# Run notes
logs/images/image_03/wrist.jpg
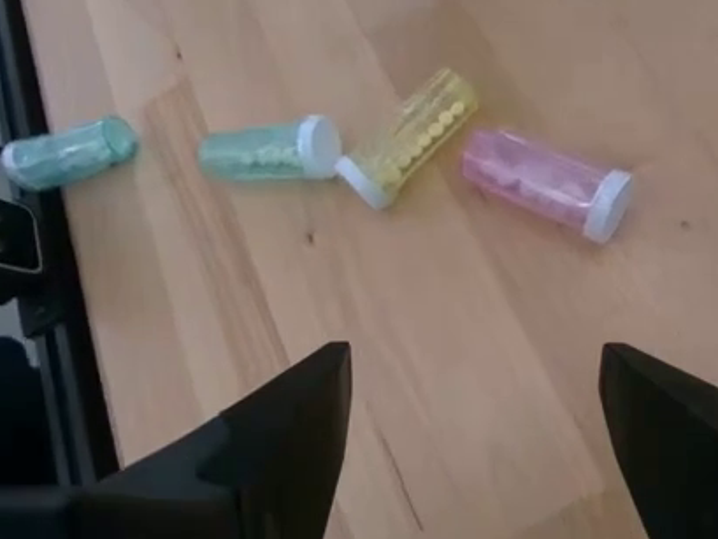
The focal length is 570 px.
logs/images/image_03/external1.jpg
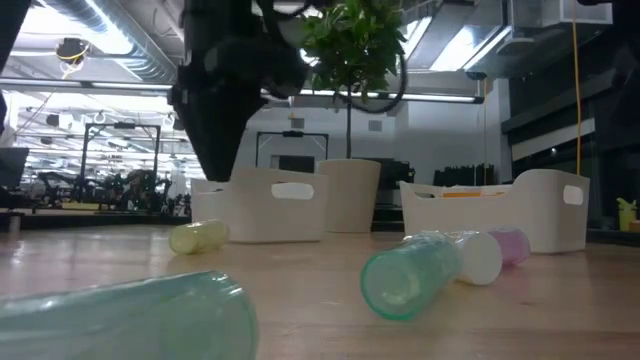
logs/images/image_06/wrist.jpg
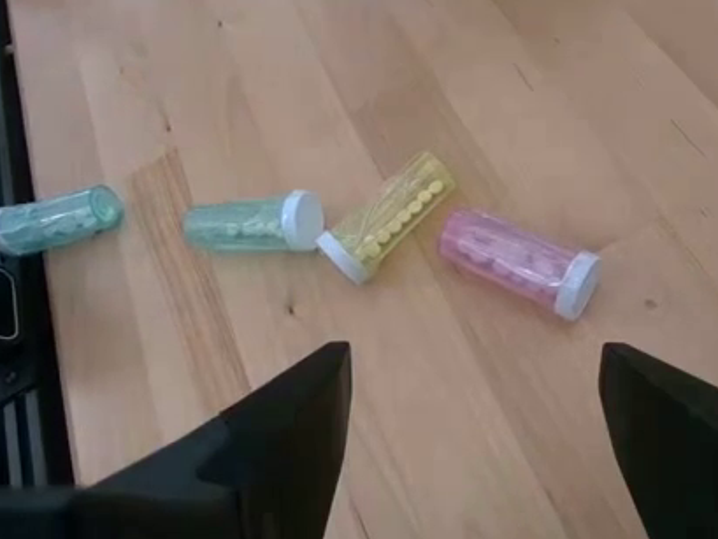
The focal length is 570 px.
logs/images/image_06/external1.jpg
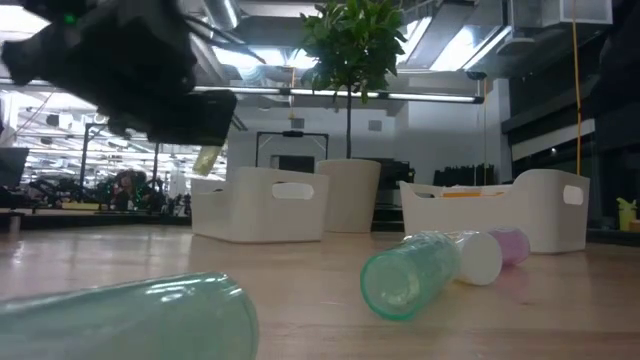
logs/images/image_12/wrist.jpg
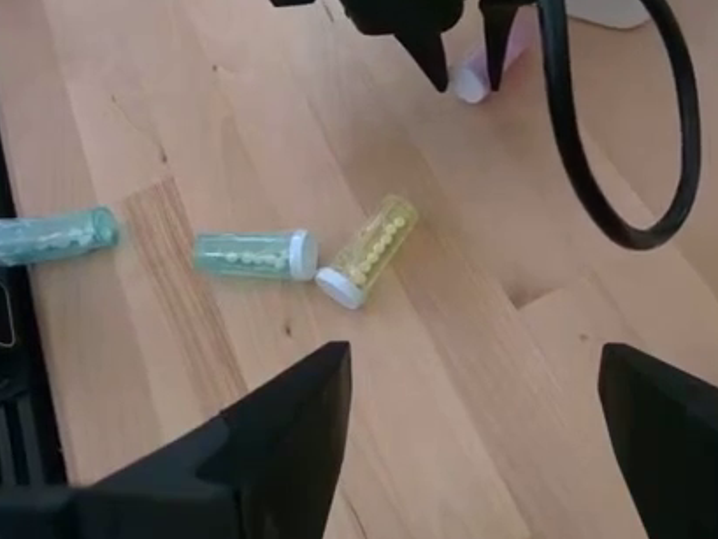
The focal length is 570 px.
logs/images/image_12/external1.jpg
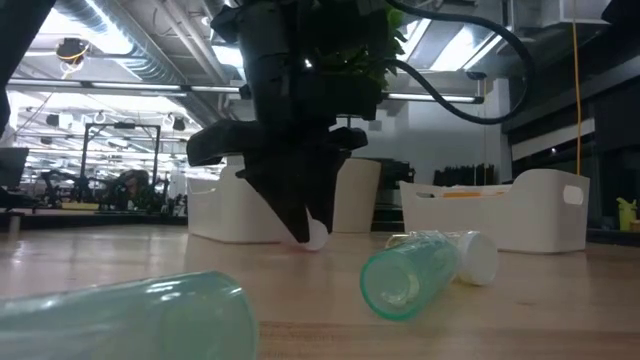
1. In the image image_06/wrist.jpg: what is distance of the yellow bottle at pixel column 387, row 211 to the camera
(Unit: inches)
Roughly 9.9 inches.
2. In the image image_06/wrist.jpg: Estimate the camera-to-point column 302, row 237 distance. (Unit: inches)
Around 10.2 inches.
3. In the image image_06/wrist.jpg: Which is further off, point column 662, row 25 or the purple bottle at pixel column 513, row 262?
Farther: point column 662, row 25
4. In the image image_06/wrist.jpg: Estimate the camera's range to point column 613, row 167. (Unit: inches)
Approximately 9.2 inches.
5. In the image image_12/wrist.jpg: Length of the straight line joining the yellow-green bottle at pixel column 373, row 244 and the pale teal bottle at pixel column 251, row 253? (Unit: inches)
About 2.5 inches, straight-line.
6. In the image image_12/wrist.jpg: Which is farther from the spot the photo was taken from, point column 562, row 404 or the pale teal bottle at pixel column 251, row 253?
The pale teal bottle at pixel column 251, row 253, by depth.
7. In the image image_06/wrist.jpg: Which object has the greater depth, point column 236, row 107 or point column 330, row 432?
Point column 236, row 107 is deeper.
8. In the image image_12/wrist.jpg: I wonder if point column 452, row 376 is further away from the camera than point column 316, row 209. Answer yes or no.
no
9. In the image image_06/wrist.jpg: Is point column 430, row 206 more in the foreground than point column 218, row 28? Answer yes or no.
yes
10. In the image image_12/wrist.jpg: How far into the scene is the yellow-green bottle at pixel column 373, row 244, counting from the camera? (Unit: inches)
Somewhere near 12.0 inches.
